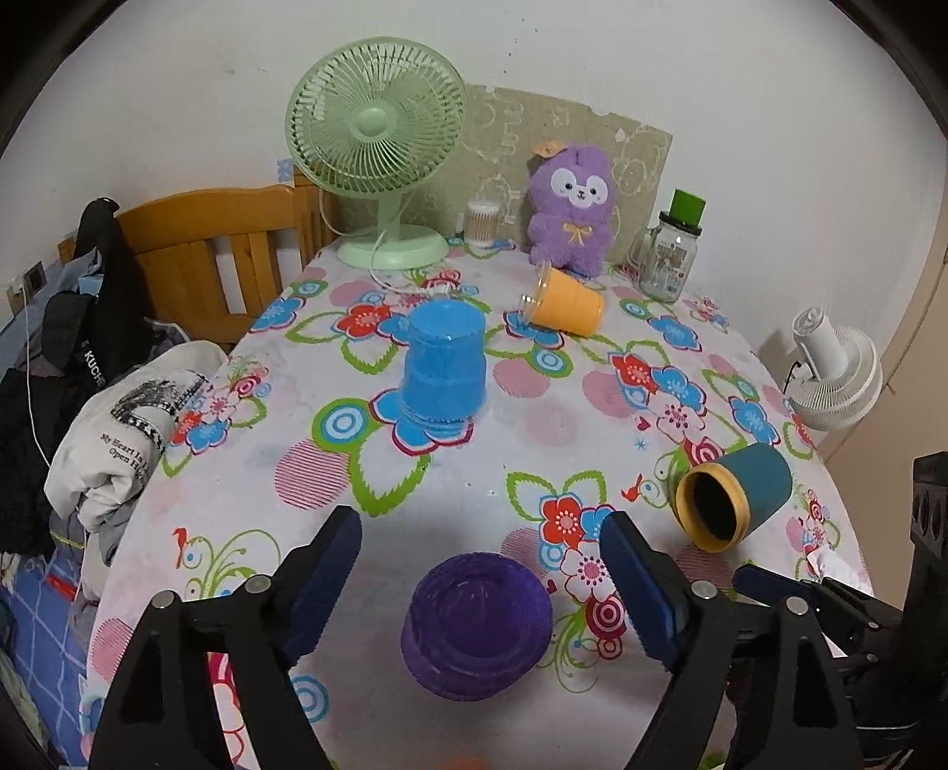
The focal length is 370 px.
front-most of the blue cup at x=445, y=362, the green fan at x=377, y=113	the blue cup
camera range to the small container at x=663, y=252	46.9 cm
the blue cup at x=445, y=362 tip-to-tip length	9.3 cm
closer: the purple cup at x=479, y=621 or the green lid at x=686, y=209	the purple cup
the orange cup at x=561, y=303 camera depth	36.0 cm
